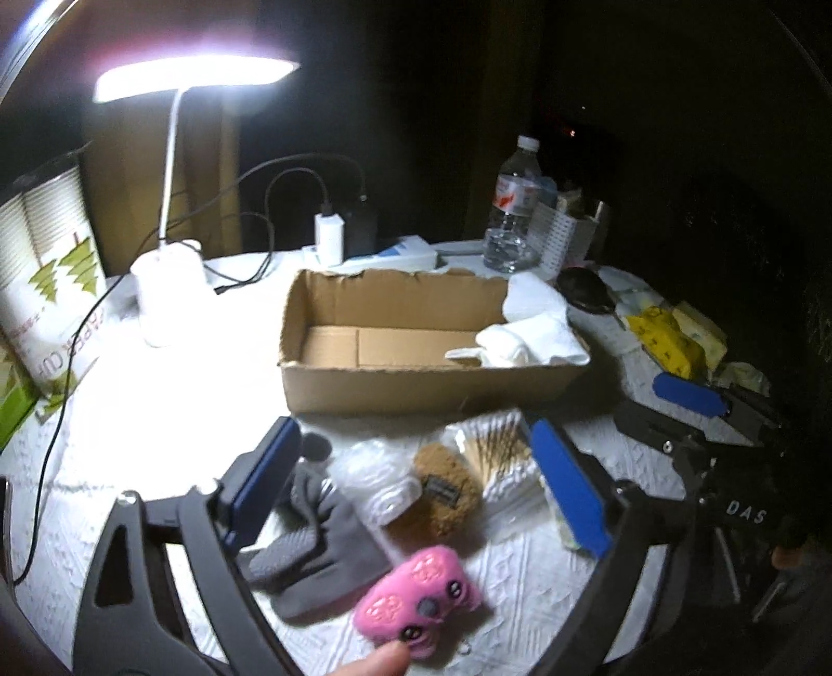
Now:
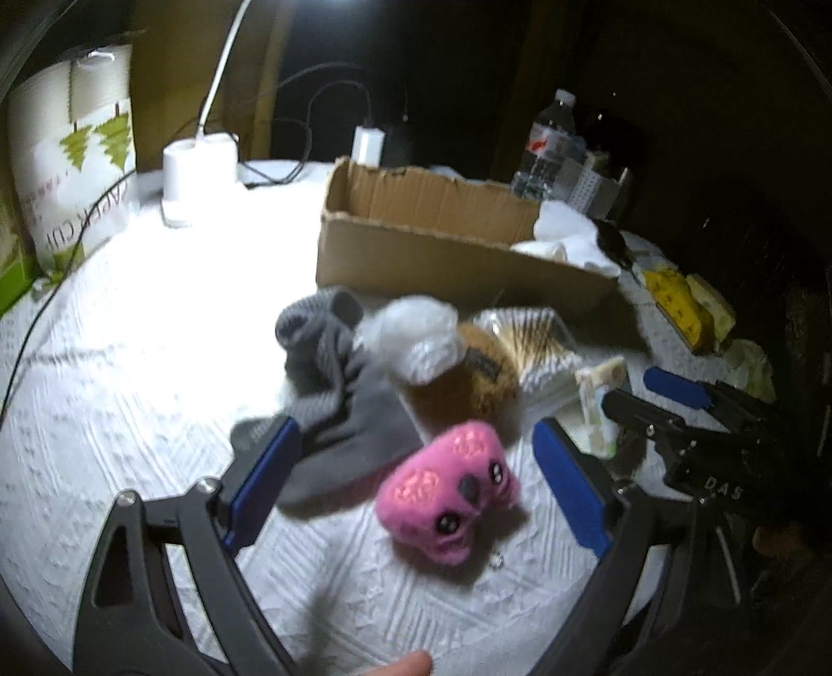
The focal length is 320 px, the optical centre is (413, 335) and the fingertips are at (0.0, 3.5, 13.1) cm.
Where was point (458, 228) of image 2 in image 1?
[424, 318]
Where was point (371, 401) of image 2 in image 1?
[343, 537]
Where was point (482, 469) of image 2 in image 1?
[440, 590]
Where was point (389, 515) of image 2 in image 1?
[363, 629]
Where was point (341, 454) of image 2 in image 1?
[325, 577]
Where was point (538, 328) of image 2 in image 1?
[503, 438]
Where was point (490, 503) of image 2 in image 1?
[451, 612]
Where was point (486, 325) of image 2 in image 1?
[450, 440]
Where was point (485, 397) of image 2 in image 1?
[445, 523]
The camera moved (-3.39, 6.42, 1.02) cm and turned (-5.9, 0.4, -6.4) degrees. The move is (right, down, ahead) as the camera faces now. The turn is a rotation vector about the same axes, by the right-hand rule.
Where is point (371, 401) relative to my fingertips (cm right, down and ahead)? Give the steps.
Match in image 1: (343, 537)
Lens distortion: too large to triangulate
Depth by eye: about 16.0 cm
Right of the camera = (x - centre x) * depth / focal length = (371 - 413) * 16.0 / 320 = -2.1 cm
Down from the camera = (y - centre y) * depth / focal length = (401 - 335) * 16.0 / 320 = 3.3 cm
From the fingertips = (right, down, depth) - fingertips = (-2.1, 3.3, 16.0) - (0.0, 3.5, 13.1) = (-2.1, -0.2, 2.9) cm
If I closed now, would that point be between the fingertips? no
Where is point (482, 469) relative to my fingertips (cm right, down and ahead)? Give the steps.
Match in image 1: (440, 590)
Lens distortion: too large to triangulate
Depth by eye: about 13.8 cm
Right of the camera: about 3.2 cm
Down from the camera: about 6.3 cm
From the fingertips = (right, down, depth) - fingertips = (3.2, 6.3, 13.8) - (0.0, 3.5, 13.1) = (3.2, 2.8, 0.7) cm
If I closed now, would that point be between the fingertips? no
